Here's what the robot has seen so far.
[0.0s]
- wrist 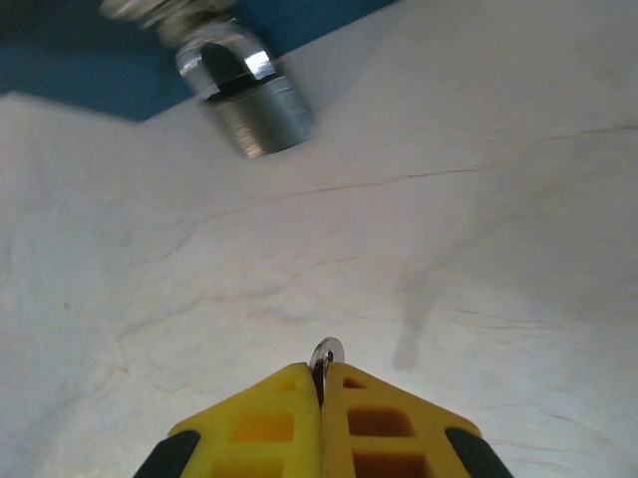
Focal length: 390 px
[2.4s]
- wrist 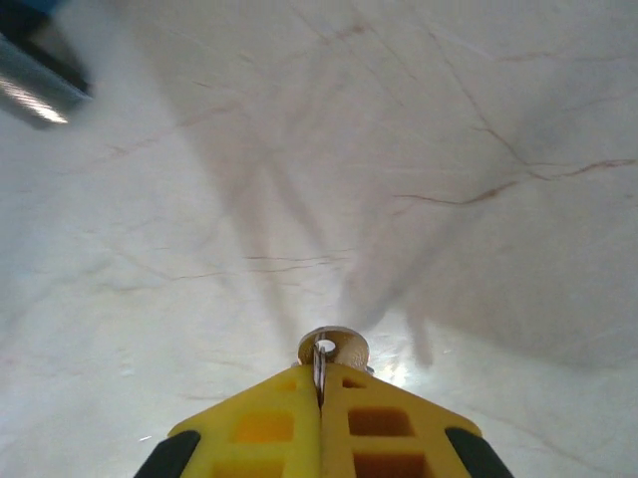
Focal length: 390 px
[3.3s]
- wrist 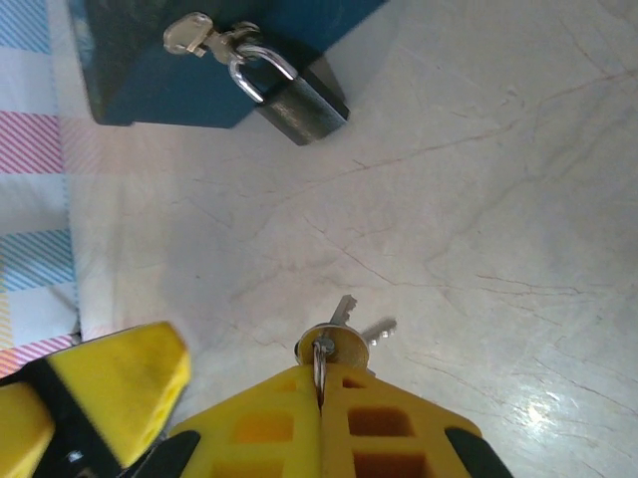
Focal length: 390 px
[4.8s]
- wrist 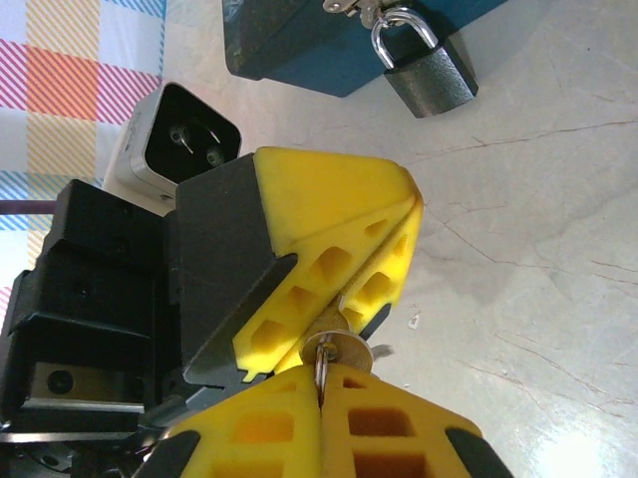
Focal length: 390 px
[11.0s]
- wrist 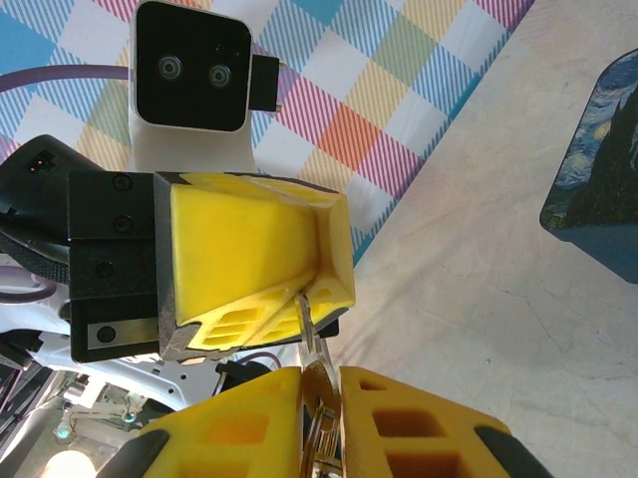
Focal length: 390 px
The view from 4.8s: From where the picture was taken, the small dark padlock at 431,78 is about 17cm away.
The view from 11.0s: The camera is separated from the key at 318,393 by 9cm.
